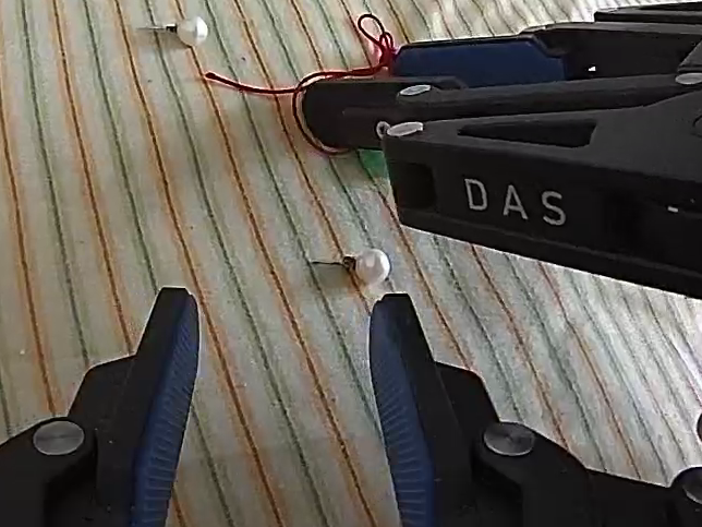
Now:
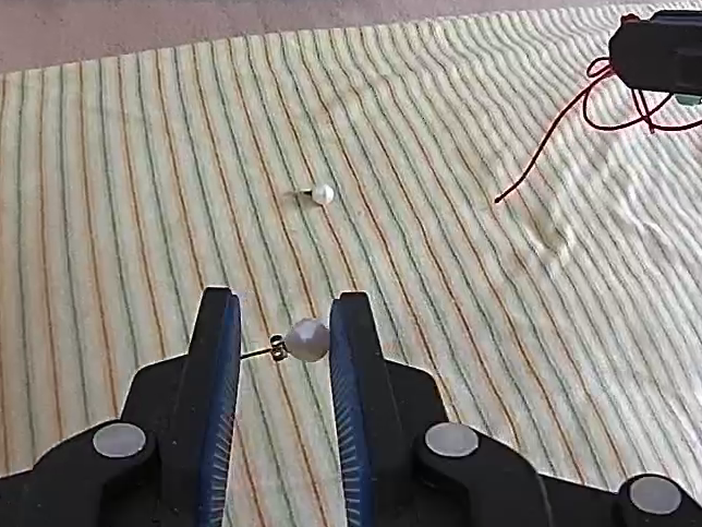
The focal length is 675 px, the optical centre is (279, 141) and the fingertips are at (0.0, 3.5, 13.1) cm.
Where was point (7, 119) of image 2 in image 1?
out of view
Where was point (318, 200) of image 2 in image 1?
[185, 39]
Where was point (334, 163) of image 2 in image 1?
out of view
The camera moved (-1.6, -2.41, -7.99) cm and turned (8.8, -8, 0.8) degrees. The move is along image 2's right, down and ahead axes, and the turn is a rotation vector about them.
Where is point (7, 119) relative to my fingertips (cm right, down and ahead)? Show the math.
Match in image 1: out of view, so can't triangulate
Estimated depth ≈ 28.9 cm
Right of the camera ≈ -12.4 cm
Down from the camera ≈ -1.0 cm
From the fingertips = (right, down, depth) - fingertips = (-12.4, -1.0, 28.9) - (0.0, 3.5, 13.1) = (-12.4, -4.5, 15.8) cm
Would closing now pinch that exact spot? no
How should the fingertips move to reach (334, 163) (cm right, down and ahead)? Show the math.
Match in image 1: out of view, so can't triangulate
Estimated depth ≈ 29.8 cm
Right of the camera = (x - centre x) * depth / focal length = (334 - 279) * 29.8 / 675 = 2.4 cm
Down from the camera = (y - centre y) * depth / focal length = (163 - 141) * 29.8 / 675 = 1.0 cm
From the fingertips = (right, down, depth) - fingertips = (2.4, 1.0, 29.8) - (0.0, 3.5, 13.1) = (2.4, -2.5, 16.7) cm
Would closing now pinch that exact spot? no
